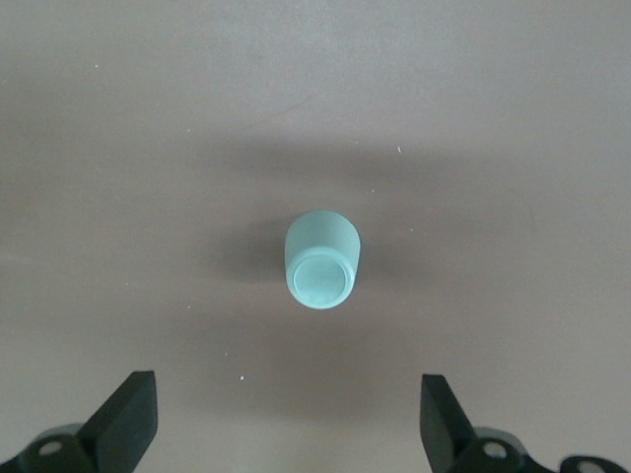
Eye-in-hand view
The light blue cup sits 21.8 cm from the gripper's fingertips.
